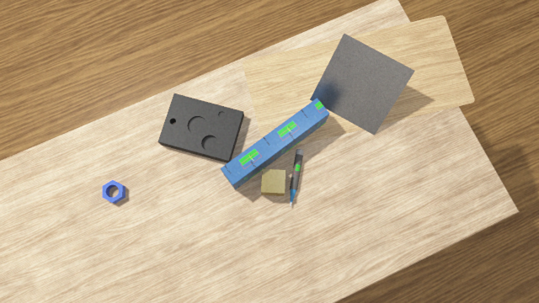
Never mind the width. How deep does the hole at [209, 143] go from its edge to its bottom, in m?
0.010
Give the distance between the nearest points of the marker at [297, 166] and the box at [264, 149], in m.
0.009
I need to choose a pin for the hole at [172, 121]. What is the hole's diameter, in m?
0.013
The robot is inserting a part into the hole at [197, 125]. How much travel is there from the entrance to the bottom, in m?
0.006
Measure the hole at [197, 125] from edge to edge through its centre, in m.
0.039
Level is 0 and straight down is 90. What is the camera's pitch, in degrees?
78
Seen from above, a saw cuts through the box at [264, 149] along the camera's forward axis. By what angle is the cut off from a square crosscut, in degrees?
37
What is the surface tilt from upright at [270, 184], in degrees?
90
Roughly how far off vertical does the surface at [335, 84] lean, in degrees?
48
